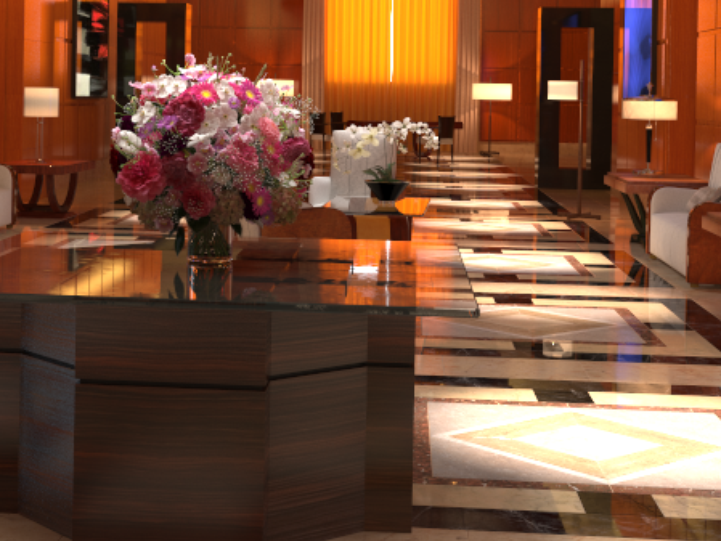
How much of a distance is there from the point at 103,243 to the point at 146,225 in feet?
2.10

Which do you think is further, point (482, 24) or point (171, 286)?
point (482, 24)

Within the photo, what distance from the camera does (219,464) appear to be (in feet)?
12.7

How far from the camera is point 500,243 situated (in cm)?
1247

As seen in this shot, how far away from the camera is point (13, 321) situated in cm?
425

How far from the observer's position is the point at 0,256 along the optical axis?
448cm

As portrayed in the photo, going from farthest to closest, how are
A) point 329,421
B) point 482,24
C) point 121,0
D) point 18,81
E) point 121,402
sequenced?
point 482,24
point 121,0
point 18,81
point 329,421
point 121,402

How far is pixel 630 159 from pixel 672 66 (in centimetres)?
242

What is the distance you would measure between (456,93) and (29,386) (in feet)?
89.4

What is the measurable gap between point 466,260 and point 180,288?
7.35 metres

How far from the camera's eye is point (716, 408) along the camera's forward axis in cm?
613

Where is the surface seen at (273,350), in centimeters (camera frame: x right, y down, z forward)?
(-24, 22, 398)

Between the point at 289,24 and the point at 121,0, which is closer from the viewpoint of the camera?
the point at 121,0

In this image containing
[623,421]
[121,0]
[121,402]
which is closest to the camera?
[121,402]

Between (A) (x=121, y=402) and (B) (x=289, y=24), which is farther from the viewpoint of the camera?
(B) (x=289, y=24)

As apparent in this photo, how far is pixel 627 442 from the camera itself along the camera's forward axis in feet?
18.0

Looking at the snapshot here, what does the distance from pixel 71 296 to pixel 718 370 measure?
162 inches

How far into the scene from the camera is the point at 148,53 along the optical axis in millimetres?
23291

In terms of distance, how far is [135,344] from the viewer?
12.6ft

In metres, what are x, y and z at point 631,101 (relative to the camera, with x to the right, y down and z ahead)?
(2.29, -1.43, 12.16)

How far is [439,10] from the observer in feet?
101

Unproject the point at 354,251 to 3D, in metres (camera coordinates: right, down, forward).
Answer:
(-0.02, -0.07, 4.87)

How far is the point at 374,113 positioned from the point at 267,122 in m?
27.1
